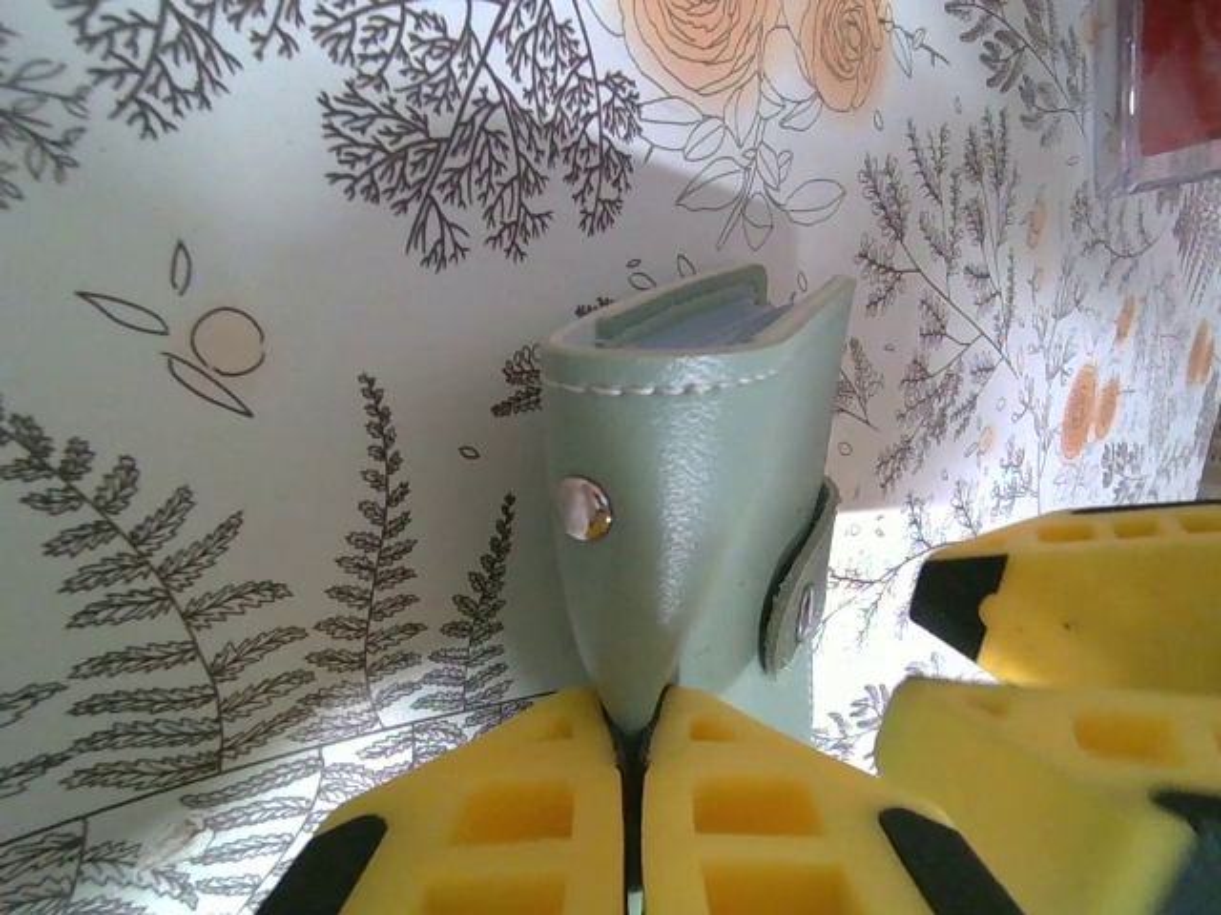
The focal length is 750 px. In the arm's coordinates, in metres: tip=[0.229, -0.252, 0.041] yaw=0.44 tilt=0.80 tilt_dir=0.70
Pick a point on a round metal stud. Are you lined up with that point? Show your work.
Round metal stud: at (582, 506)
Going straight down, the gripper lands at: (500, 652)
Error right in the picture ~ -0.009 m (as if seen from straight overhead; perspective puts the point's pixel right of the landing spot)
Error up in the picture ~ 0.033 m
Picture right, in the arm's axes = (cos(yaw), sin(yaw)) = (cos(0.44), sin(0.44)) = (0.905, 0.426)
Picture up, in the arm's axes = (-sin(yaw), cos(yaw)) = (-0.426, 0.905)
Move = error right * picture right + error up * picture up = -0.009 * (0.905, 0.426) + 0.033 * (-0.426, 0.905) = (-0.022, 0.026) m
New position = tip + move = (0.229, -0.252) + (-0.022, 0.026) = (0.207, -0.226) m
Distance to move = sqrt((-0.022)**2 + 0.026**2) = 0.034 m
Lined up (within 0.02 m)? 0.034 >= 0.02, so no
